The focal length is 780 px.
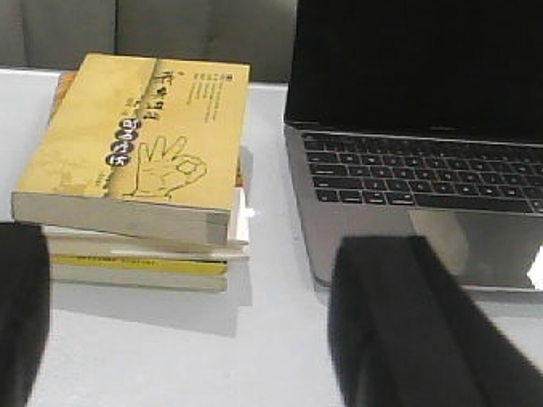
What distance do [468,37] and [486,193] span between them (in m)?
0.140

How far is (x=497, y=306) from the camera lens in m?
0.573

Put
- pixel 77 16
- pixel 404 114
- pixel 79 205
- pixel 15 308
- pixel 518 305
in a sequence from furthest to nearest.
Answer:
pixel 77 16
pixel 404 114
pixel 518 305
pixel 79 205
pixel 15 308

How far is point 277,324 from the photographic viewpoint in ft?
1.740

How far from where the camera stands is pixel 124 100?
612mm

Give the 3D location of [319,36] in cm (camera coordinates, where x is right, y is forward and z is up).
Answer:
(4.3, 68.4, 14.7)

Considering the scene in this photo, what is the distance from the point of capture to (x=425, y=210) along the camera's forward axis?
2.093 feet

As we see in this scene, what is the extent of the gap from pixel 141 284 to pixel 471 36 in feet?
1.214

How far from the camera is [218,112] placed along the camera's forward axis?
0.606 metres

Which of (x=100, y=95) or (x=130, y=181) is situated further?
(x=100, y=95)

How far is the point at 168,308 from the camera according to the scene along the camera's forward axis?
52.8 cm

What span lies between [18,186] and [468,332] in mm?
455

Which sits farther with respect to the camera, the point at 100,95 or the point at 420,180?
the point at 420,180

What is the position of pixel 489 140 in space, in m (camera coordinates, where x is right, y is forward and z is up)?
(0.199, 0.743, 0.059)

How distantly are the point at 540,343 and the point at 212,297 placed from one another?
217mm

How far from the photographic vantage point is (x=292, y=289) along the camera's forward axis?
1.838ft

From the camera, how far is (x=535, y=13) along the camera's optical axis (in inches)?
27.41

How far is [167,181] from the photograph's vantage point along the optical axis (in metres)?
0.527

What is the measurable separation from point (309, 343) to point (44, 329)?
416 millimetres

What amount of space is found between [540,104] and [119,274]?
42.7 centimetres

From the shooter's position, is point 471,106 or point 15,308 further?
point 471,106

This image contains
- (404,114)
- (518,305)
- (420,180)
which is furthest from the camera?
(404,114)

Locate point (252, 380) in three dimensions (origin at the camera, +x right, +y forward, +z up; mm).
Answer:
(-12, 491, -105)
